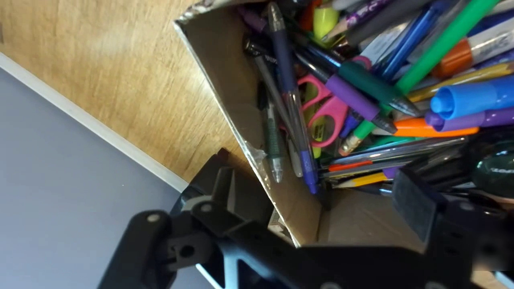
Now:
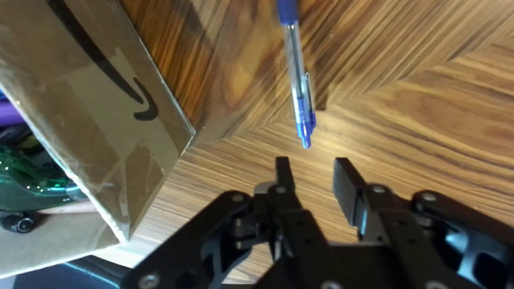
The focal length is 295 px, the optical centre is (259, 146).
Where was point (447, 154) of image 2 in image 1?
out of view
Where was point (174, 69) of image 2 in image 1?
out of view
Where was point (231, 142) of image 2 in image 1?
out of view
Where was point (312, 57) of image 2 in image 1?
out of view
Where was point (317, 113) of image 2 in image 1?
out of view
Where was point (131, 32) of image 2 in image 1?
out of view
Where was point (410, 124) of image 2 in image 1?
out of view
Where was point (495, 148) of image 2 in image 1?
out of view
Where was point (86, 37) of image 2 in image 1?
out of view
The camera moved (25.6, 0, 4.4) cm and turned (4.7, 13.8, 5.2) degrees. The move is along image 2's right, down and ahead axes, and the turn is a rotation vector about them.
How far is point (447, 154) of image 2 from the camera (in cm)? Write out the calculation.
Match in image 1: out of view, so can't triangulate
Depth by eye ≈ 22.0 cm
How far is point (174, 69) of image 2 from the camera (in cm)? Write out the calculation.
Match in image 1: out of view, so can't triangulate
Depth by eye ≈ 20.1 cm
